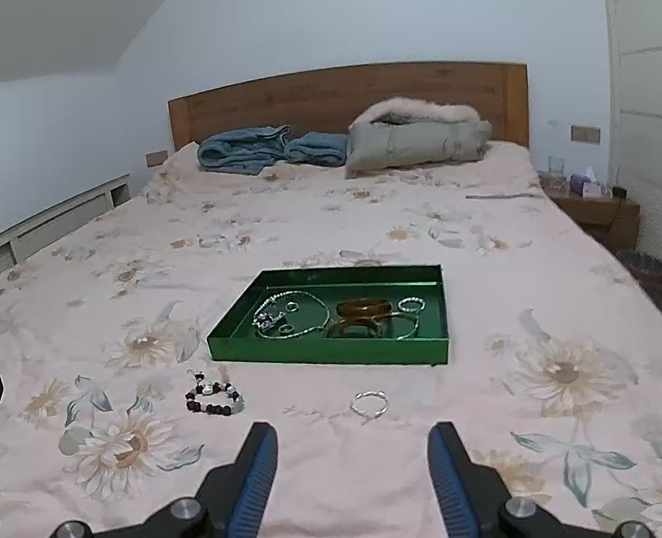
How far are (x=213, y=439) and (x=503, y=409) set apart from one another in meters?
0.29

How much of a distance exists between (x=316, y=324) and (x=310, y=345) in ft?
0.31

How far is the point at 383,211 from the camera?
1.05 m

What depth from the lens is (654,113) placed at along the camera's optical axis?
1.19 metres

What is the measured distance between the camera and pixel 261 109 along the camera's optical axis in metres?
1.97

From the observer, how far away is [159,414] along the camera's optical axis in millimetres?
409

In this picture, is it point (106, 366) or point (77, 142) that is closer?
point (106, 366)

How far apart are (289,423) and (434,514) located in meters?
0.17

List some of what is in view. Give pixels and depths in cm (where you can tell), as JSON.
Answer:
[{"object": "dark beaded bracelet", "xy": [216, 398]}, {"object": "nightstand", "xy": [595, 211], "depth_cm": 143.2}, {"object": "thin silver bangle", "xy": [370, 404]}, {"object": "green tray", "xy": [326, 350], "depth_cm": 46.4}]

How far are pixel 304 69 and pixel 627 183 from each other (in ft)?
5.50

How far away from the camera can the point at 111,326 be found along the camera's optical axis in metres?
0.62

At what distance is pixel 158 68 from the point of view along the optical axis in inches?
79.46

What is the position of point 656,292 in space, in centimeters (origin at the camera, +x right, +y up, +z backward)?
(124.4, -4.3, -118.0)

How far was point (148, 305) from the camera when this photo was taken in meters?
0.68

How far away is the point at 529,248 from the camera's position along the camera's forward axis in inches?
29.56

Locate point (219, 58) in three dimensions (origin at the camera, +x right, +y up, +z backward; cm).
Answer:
(-60.9, 116.3, -193.1)

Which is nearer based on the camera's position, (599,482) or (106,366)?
(599,482)

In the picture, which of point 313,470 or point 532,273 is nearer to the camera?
point 313,470
